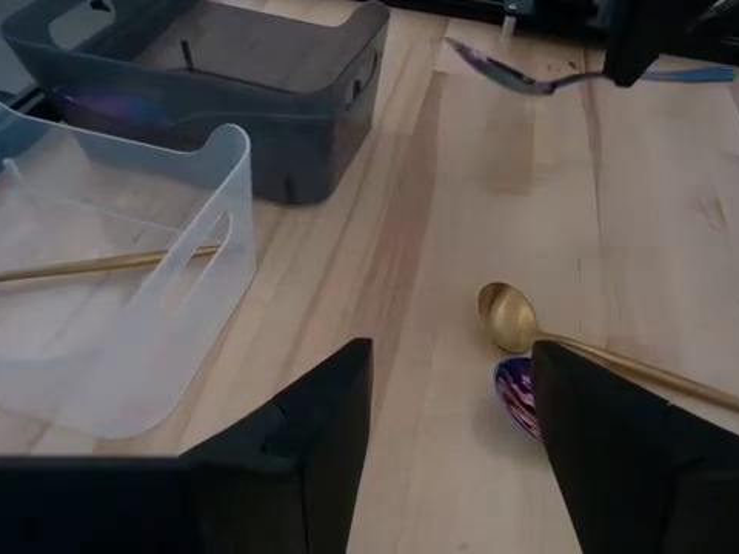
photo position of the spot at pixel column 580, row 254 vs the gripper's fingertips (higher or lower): higher
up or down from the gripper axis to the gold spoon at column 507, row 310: down
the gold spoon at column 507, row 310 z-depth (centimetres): 25.8
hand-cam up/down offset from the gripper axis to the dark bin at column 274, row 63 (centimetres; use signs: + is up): 8.3
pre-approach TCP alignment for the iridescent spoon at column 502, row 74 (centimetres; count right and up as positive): 6.7, 7.8
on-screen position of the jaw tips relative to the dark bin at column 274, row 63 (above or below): below
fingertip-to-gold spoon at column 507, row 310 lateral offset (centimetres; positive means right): 3.7
